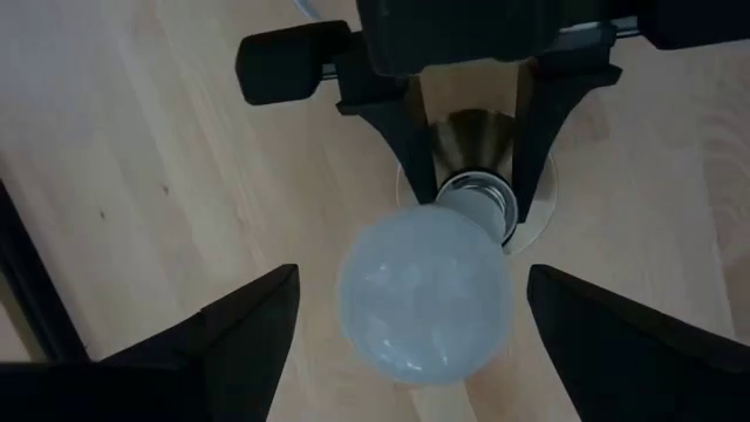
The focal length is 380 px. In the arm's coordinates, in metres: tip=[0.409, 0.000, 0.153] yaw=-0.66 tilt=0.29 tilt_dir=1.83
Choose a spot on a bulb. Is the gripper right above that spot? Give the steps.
Bulb: pixel (424, 292)
Where the gripper would land: (414, 277)
Offset right in the picture: about 0.002 m
Offset up in the picture: about -0.005 m
Picture right, in the arm's axes = (cos(yaw), sin(yaw)) = (cos(-0.66), sin(-0.66)) = (0.790, -0.613)
Picture up, in the arm's axes = (-sin(yaw), cos(yaw)) = (0.613, 0.790)
Move = offset right * picture right + offset up * picture up = 0.002 * (0.790, -0.613) + (-0.005) * (0.613, 0.790) = (-0.001, -0.005) m
New position = tip + move = (0.409, 0.000) + (-0.001, -0.005) = (0.408, -0.005) m
Distance to move = sqrt((-0.001)^2 + (-0.005)^2) = 0.005 m
Lined up (within 0.02 m)? 0.005 < 0.02, so yes
